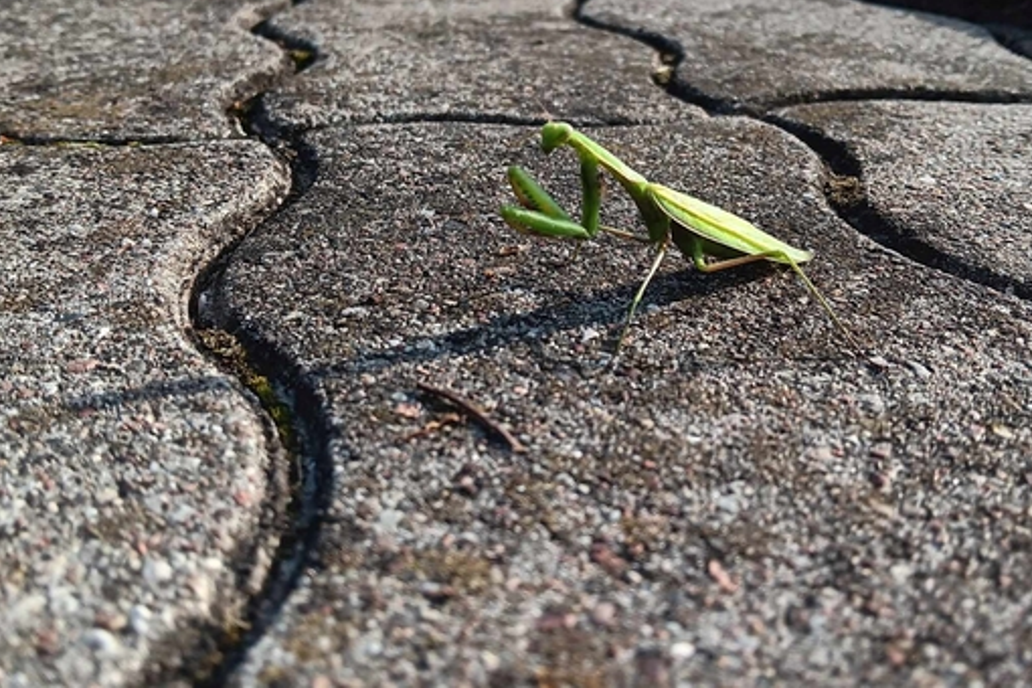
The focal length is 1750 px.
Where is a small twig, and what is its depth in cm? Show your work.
Position in the image: (474, 415)
Edge pixels: (415, 385), (527, 450)
Span in pixels = sqrt((527 - 415)^2 + (450 - 385)^2) = 129 px
Physical span ≈ 1.8 cm
Distance = focal length * physical span / span in pixels = 1750 * 1.8 / 129 = 24.4 cm
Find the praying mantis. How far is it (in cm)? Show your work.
Position in the image: (658, 219)
Edge pixels: (508, 170), (852, 340)
Span in pixels = sqrt((852 - 508)^2 + (340 - 170)^2) = 384 px
Physical span ≈ 6.2 cm
Distance = focal length * physical span / span in pixels = 1750 * 6.2 / 384 = 28.3 cm
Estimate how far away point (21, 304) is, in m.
0.284
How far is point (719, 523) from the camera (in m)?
0.230
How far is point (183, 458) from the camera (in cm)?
24.0
